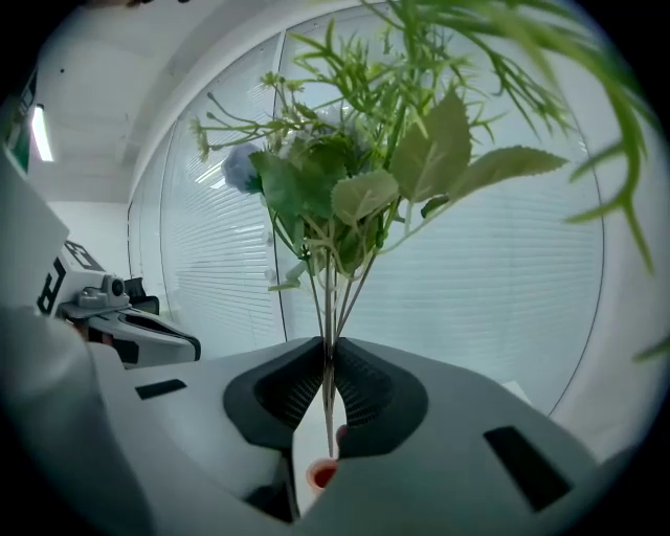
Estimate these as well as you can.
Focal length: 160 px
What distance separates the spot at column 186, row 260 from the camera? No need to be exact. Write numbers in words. sixty-four centimetres
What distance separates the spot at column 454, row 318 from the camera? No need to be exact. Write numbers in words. thirty-one centimetres
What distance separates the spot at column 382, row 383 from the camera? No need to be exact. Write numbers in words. six centimetres
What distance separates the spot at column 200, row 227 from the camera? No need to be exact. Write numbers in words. fifty-seven centimetres
